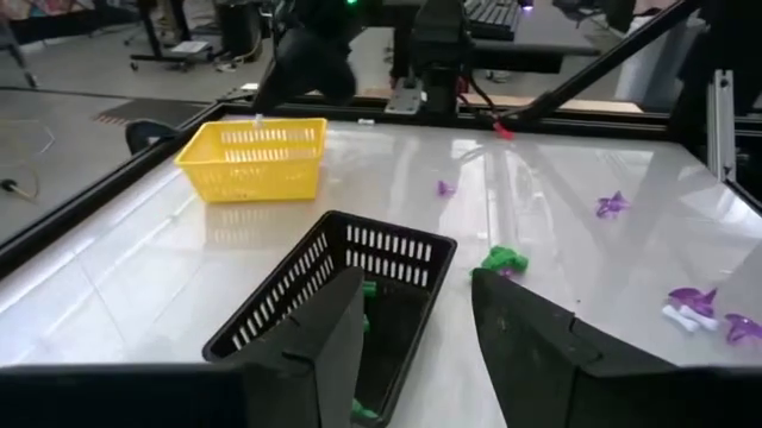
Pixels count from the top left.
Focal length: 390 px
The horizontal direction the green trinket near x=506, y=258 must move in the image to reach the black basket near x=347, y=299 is left.
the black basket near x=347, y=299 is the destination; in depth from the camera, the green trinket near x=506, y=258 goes closer
